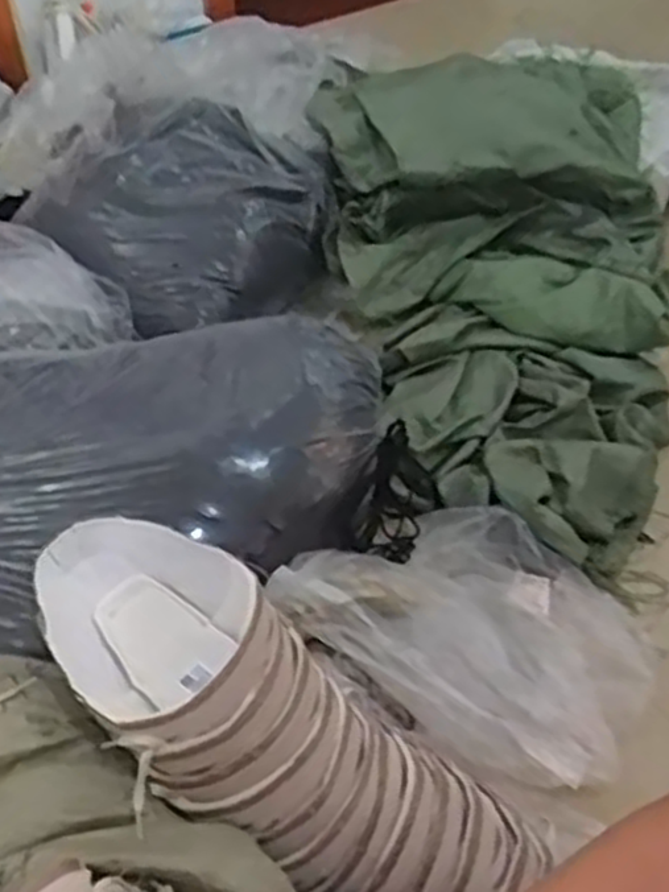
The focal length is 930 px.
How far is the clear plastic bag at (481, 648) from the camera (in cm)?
101.2
